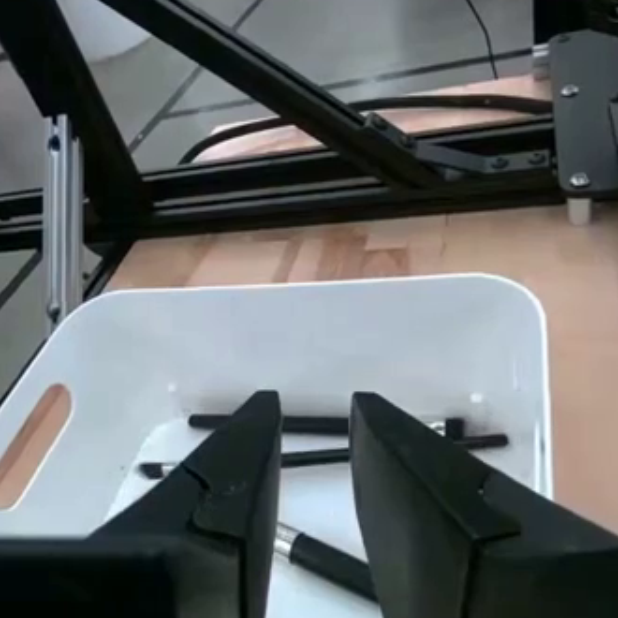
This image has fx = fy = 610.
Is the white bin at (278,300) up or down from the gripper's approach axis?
Down
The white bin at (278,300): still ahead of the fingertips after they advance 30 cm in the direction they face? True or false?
False
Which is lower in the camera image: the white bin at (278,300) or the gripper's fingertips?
The gripper's fingertips
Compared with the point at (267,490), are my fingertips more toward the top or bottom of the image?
Top
